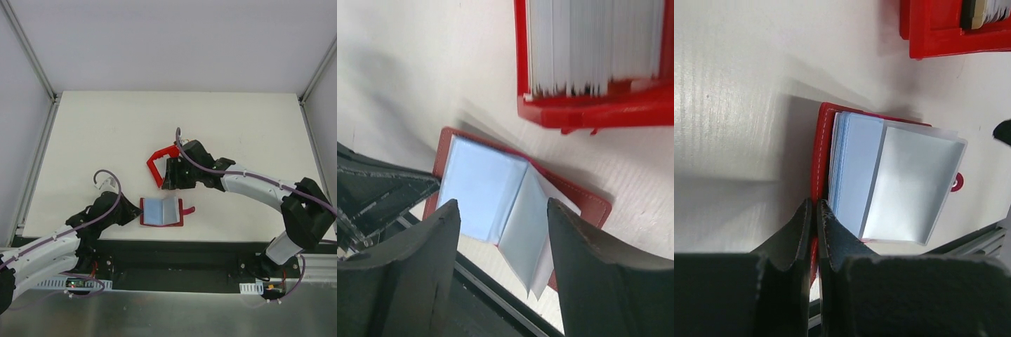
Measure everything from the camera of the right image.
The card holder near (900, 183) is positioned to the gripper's right.
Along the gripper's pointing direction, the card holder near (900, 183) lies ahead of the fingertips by 34 mm.
